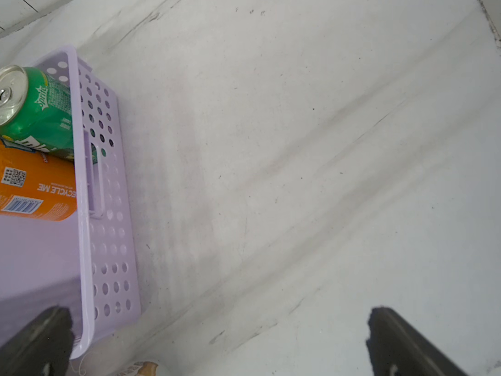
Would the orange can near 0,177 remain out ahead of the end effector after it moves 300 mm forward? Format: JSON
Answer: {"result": false}
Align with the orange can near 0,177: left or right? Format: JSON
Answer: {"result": "left"}
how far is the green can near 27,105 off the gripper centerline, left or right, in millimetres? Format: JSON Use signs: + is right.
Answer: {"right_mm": -164}
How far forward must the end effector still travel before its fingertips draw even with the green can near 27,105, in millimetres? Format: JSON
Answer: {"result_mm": 184}
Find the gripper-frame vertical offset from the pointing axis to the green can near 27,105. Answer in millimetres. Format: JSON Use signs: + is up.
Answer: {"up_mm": 2}
